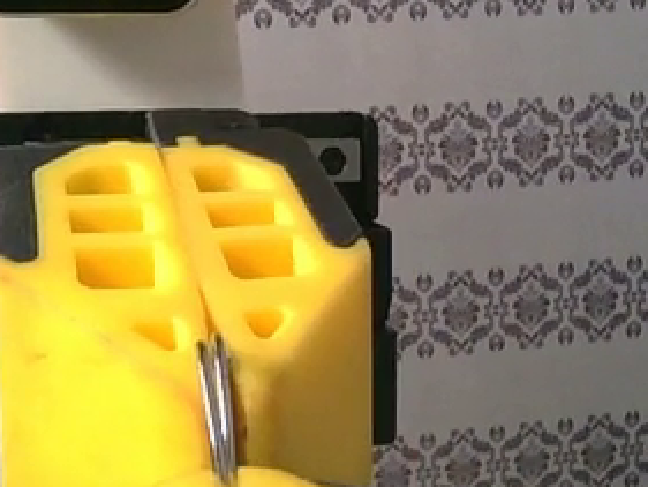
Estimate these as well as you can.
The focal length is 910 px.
The z-distance from the camera to point (326, 250) is 122 millimetres.
The distance between the lens and point (508, 118) is 726 millimetres.
When point (183, 261) and point (273, 33) are compared by camera distance, the farther is point (273, 33).
Seen from the camera, point (436, 255) lies at a depth of 738 millimetres.
